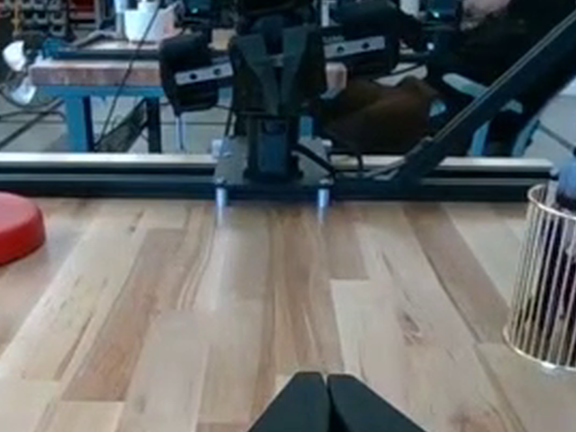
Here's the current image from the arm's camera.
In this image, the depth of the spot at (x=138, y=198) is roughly 753 millimeters.
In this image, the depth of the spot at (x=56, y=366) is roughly 430 millimeters.
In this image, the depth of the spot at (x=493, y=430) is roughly 378 millimeters.
